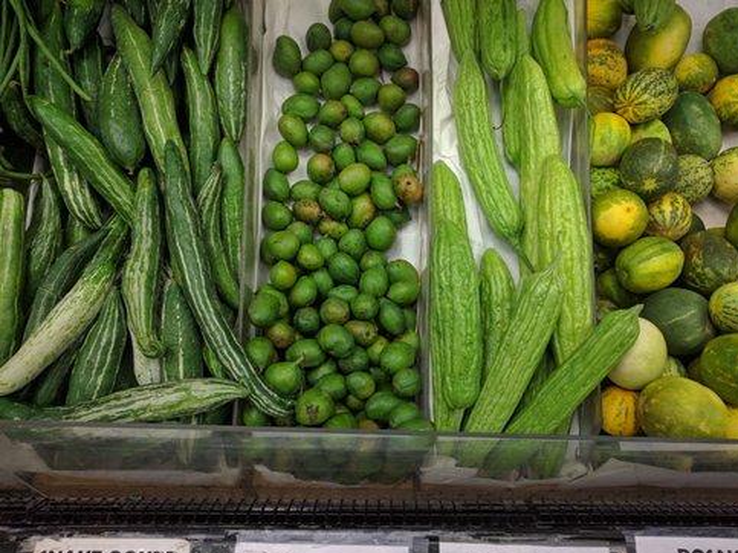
### Guess the length of the green vegetable near (202,286).
0.328 m

### How wide do my fingers need to spread to hold the yellow green melon near (618,217)?
0.072 m

### What's the distance from my viewpoint to the green vegetable near (202,286)?
1.058 m

